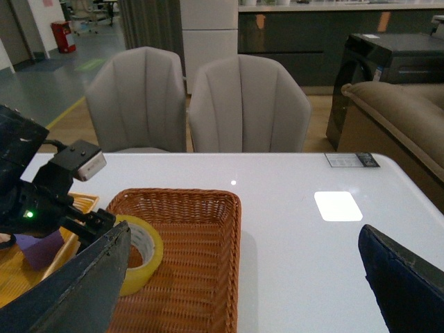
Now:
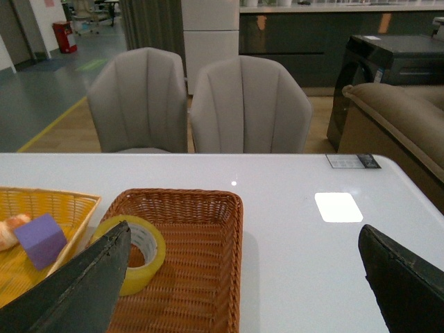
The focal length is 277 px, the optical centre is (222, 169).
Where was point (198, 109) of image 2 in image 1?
[197, 108]
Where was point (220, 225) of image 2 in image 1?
[218, 224]
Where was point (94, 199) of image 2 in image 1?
[92, 199]
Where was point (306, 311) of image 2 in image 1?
[305, 311]
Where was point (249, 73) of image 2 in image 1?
[247, 72]
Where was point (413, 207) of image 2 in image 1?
[412, 206]
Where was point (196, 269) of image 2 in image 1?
[194, 269]
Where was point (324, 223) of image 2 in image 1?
[324, 222]
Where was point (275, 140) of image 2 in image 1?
[273, 139]
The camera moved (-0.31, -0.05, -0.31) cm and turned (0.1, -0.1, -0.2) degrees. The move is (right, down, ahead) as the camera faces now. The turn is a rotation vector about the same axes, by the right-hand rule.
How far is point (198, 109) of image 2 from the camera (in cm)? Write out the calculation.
In image 1: (197, 108)
Lens distortion: small
Corrected for the turn = (197, 108) rotated by (-0.1, 0.1, 0.2) degrees = (198, 108)
Parallax in y = 108 - 109 = -1 px, too small to triangulate
Depth by eye ~ 95.2 cm
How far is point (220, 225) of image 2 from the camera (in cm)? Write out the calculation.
In image 1: (218, 224)
Lens distortion: small
Corrected for the turn = (218, 224) rotated by (-0.1, 0.1, 0.2) degrees = (218, 224)
Parallax in x = 218 - 220 = -2 px, too small to triangulate
Depth by eye ~ 54.9 cm
